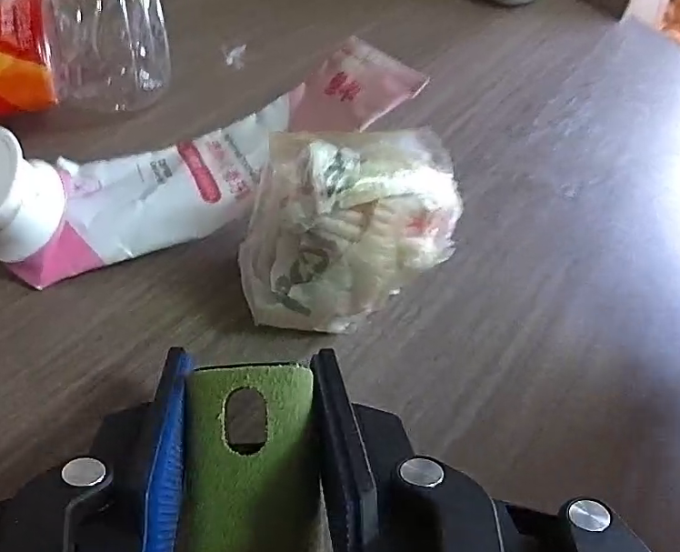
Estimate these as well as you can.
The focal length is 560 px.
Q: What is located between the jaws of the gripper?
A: A flat green item
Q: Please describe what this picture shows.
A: A black gripper holds a flat green item with an oval hole above a brownish-grey tabletop, on which lie a crumpled translucent wrapper, a pink and white squeeze tube, a clear plastic container and part of an orange and red item.
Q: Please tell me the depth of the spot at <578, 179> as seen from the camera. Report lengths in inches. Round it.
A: 9 inches
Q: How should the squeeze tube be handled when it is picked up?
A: It should be gripped gently so that its contents are not squeezed out.
